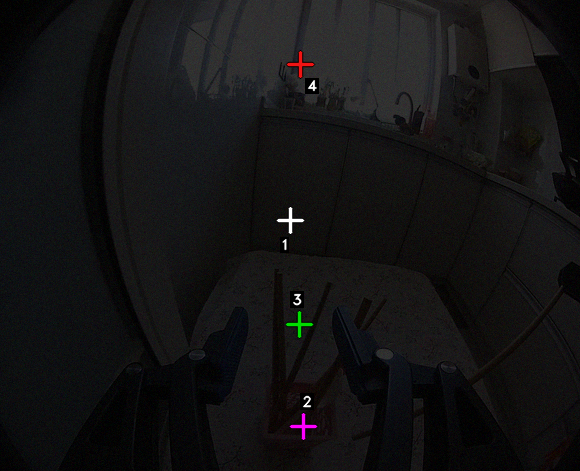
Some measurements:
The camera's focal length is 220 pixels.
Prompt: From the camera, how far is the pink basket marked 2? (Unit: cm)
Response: 20.2

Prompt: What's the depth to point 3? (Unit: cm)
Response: 43.9

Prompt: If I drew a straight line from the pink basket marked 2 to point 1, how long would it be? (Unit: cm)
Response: 97.2

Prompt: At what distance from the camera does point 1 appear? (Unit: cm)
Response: 110.3

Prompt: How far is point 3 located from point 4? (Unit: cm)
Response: 170.4

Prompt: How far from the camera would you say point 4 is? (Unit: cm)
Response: 118.9

